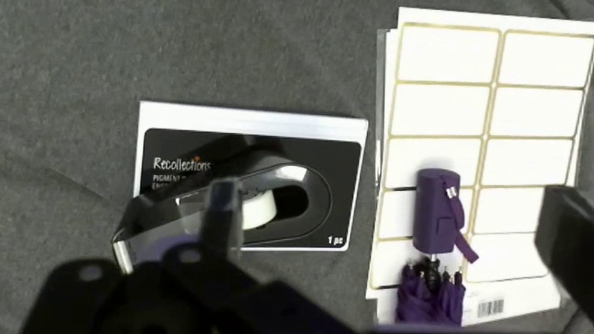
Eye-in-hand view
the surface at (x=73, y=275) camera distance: 10.5 centimetres.
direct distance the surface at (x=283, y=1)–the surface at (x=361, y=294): 29.0 centimetres.
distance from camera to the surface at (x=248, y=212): 41.8 centimetres.
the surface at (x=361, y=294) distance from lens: 55.2 centimetres.
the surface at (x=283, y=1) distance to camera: 44.9 centimetres.
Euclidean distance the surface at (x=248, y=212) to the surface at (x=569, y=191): 29.1 centimetres.
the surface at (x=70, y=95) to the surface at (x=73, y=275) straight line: 35.4 centimetres.
